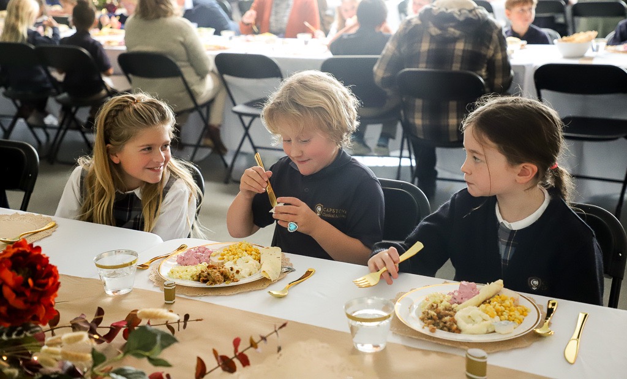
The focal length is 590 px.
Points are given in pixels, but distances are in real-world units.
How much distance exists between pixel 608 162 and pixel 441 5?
1334 millimetres

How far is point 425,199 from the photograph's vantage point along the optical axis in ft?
5.30

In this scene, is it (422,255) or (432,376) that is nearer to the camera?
(432,376)

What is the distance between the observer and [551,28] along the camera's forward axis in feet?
19.3

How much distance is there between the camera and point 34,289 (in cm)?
70

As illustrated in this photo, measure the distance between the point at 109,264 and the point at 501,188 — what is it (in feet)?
2.84

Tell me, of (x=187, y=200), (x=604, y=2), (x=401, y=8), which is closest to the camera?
(x=187, y=200)

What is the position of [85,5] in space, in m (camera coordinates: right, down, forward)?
(-1.68, -1.35, 4.33)

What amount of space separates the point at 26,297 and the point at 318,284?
612 mm

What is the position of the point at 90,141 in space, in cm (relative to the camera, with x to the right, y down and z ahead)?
(-175, -37, 462)

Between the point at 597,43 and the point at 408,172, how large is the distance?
140 centimetres

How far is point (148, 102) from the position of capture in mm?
1837

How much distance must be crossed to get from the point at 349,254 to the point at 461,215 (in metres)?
0.31

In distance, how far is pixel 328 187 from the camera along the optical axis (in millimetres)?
1687

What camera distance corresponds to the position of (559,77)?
2.97m

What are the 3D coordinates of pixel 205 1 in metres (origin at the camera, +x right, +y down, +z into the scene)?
(-1.10, -1.91, 6.00)

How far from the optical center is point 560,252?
4.29 ft

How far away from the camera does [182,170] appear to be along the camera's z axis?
6.22 ft

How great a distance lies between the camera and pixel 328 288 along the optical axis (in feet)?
3.85

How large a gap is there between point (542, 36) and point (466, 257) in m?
3.44

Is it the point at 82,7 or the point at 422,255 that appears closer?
the point at 422,255

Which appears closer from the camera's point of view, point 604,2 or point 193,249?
point 193,249

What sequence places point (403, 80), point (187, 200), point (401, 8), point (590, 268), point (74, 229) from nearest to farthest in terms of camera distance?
point (590, 268)
point (74, 229)
point (187, 200)
point (403, 80)
point (401, 8)
